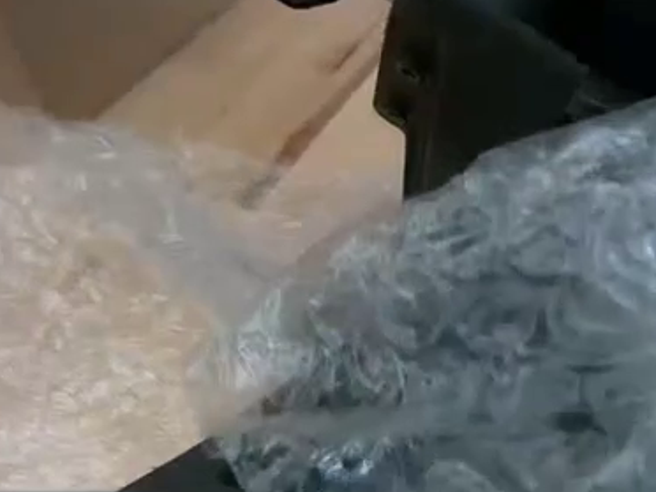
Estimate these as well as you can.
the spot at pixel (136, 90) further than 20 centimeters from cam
yep
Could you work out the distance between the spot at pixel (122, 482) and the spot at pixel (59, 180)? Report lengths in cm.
I'd say 13.0 centimeters.
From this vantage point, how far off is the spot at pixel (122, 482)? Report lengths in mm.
I'd estimate 198 millimeters.
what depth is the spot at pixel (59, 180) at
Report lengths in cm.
It's roughly 26.0 centimeters from the lens.
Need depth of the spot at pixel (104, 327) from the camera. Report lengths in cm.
Maybe 22.6 centimeters.
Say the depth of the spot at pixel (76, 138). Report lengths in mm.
Its depth is about 271 millimeters.
